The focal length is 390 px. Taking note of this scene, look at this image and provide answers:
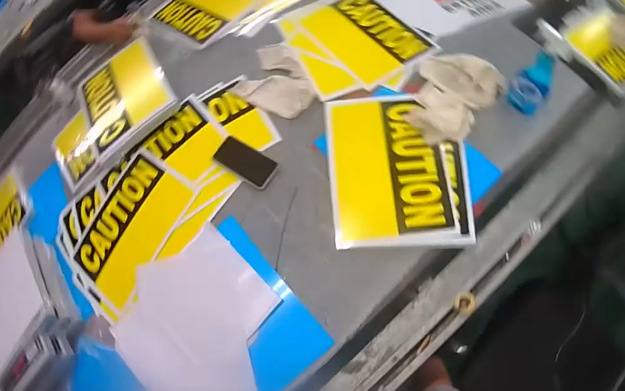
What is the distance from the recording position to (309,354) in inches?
27.53

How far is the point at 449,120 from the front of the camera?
0.807 m

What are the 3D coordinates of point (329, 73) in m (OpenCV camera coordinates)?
(0.032, -0.300, 0.937)

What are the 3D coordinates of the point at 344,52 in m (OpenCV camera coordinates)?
(0.067, -0.366, 0.957)

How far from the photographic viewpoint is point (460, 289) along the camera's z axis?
69.5 cm

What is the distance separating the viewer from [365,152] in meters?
0.832

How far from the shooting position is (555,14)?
98.9 cm

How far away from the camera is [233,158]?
884 millimetres

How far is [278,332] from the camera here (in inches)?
28.66

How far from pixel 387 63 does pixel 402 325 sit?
2.052 feet

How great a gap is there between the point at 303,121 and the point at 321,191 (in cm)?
18.7

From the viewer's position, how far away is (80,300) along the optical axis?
83.3 centimetres

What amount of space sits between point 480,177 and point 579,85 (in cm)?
45.6

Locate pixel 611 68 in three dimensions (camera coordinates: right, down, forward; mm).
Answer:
(838, -424, 867)

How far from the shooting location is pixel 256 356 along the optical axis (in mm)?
719

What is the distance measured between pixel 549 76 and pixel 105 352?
118.1 centimetres

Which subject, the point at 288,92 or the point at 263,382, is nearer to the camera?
the point at 263,382

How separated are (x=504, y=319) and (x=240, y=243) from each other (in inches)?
28.99

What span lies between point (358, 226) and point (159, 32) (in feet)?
2.865
